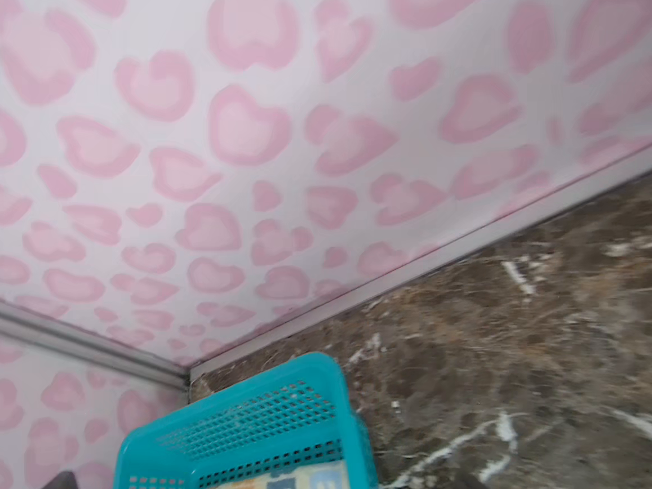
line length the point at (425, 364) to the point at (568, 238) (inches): 6.5
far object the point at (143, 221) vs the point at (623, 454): point at (143, 221)
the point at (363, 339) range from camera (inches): 17.7
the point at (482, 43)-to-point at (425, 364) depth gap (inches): 3.6
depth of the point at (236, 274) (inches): 18.0
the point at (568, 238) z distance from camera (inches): 15.2
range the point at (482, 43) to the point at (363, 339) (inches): 11.2
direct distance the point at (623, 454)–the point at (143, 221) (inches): 17.1
